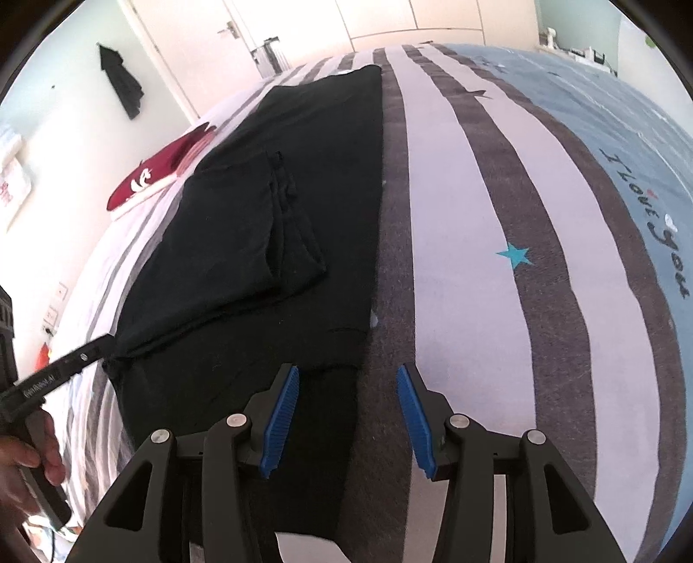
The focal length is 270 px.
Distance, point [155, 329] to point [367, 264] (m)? 0.159
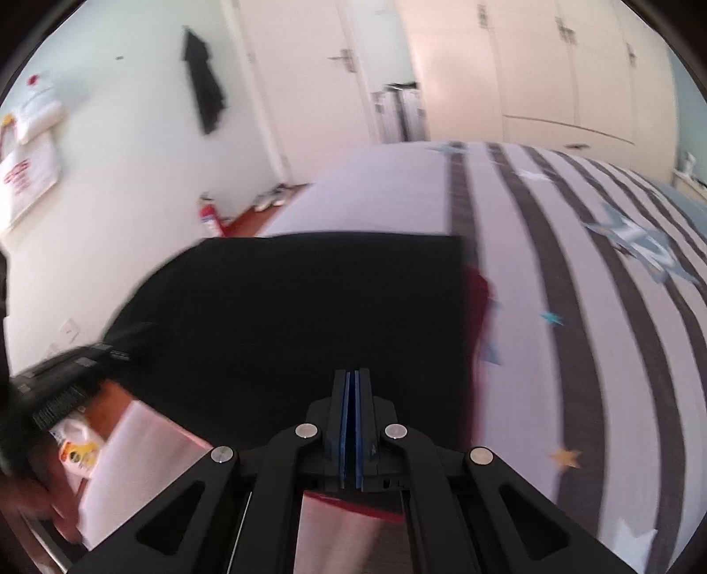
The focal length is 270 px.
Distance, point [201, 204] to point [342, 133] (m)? 1.052
